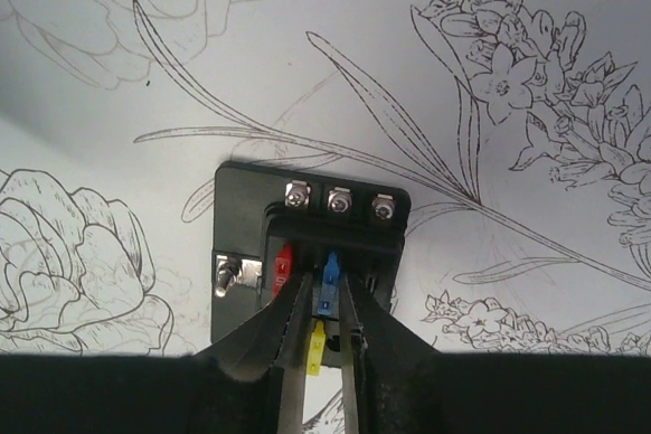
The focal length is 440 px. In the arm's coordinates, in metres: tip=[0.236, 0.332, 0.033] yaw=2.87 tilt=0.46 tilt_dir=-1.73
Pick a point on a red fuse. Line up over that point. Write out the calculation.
Red fuse: at (284, 261)
Where the gripper would land: (316, 274)
Gap right in the picture ≈ -0.010 m
Gap up in the picture ≈ 0.006 m
Picture right, in the arm's axes = (cos(yaw), sin(yaw)) = (cos(2.87), sin(2.87)) = (-0.963, 0.268)
Picture up, in the arm's axes = (-sin(yaw), cos(yaw)) = (-0.268, -0.963)
Move = gap right · picture right + gap up · picture up = -0.010 · (-0.963, 0.268) + 0.006 · (-0.268, -0.963) = (0.008, -0.008) m
Goal = tip + move = (0.236, 0.332) + (0.008, -0.008) = (0.244, 0.324) m
Distance to move = √(0.008² + (-0.008)²) = 0.011 m
Lined up before the move (within 0.02 m)? 0.011 < 0.02, so yes
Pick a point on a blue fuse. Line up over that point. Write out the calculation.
Blue fuse: at (331, 272)
Where the gripper would land: (316, 274)
Gap right in the picture ≈ 0.006 m
Gap up in the picture ≈ 0.002 m
Picture right, in the arm's axes = (cos(yaw), sin(yaw)) = (cos(2.87), sin(2.87)) = (-0.963, 0.268)
Picture up, in the arm's axes = (-sin(yaw), cos(yaw)) = (-0.268, -0.963)
Move = gap right · picture right + gap up · picture up = 0.006 · (-0.963, 0.268) + 0.002 · (-0.268, -0.963) = (-0.006, 0.000) m
Goal = tip + move = (0.236, 0.332) + (-0.006, 0.000) = (0.230, 0.332) m
Distance to move = √((-0.006)² + 0.000²) = 0.006 m
Lined up before the move (within 0.02 m)? 0.006 < 0.02, so yes
